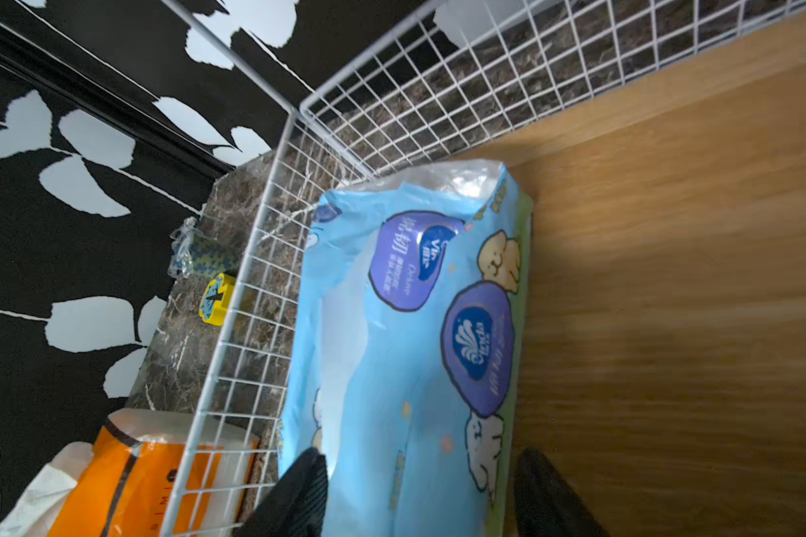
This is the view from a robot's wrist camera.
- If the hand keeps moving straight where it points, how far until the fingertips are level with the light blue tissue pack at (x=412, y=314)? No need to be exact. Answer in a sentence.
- The light blue tissue pack at (x=412, y=314) lies ahead of the gripper tips, along the gripper axis, by 4 centimetres.
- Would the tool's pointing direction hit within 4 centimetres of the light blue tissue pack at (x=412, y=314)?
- Yes.
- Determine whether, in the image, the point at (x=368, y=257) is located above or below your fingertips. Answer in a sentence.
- The point at (x=368, y=257) appears above the fingertips in the image.
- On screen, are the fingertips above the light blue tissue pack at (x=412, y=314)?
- No.
